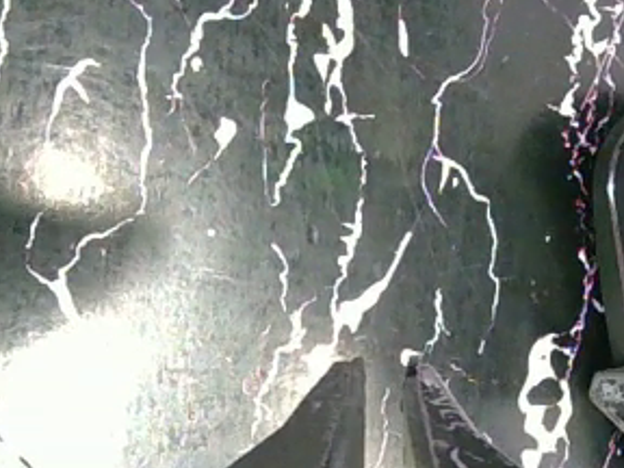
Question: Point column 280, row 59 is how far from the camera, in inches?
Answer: 8.9 in.

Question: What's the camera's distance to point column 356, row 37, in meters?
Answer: 0.235 m.

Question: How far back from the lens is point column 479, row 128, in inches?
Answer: 10.2 in.

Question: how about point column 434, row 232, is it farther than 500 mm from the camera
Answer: No.

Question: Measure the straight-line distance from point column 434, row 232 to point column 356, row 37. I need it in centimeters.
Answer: 6.3 cm.

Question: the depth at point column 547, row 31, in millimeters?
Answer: 265 mm.

